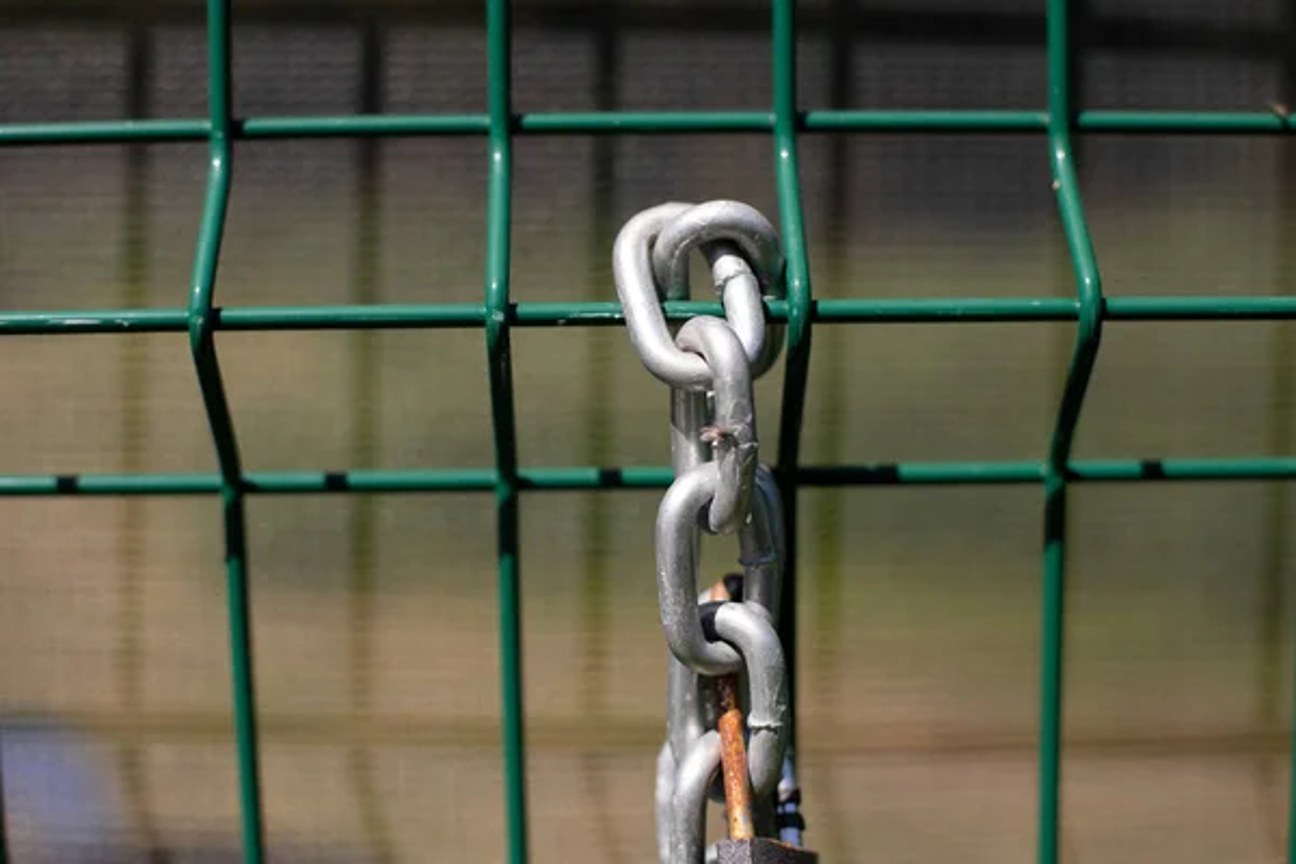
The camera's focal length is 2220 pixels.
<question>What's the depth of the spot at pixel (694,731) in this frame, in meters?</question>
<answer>Approximately 0.400 m.</answer>
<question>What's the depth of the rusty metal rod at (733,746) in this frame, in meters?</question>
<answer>Approximately 0.388 m.</answer>
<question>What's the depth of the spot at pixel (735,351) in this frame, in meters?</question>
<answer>Approximately 0.378 m.</answer>
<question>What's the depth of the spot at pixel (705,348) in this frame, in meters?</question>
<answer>Approximately 0.382 m.</answer>
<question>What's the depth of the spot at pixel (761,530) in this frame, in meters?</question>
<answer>Approximately 0.391 m.</answer>
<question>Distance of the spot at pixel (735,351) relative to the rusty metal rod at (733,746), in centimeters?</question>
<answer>Approximately 7.0 cm.</answer>
